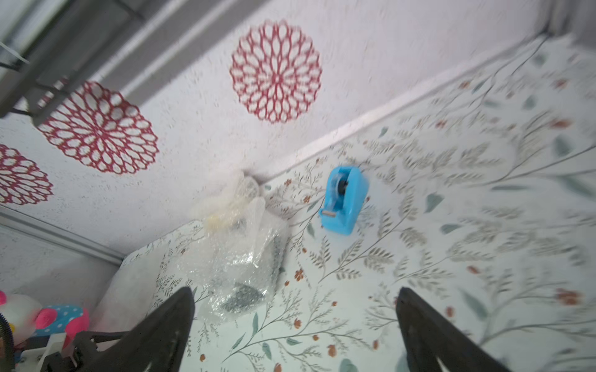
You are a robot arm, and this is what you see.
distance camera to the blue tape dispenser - 33 cm
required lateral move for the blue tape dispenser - Right
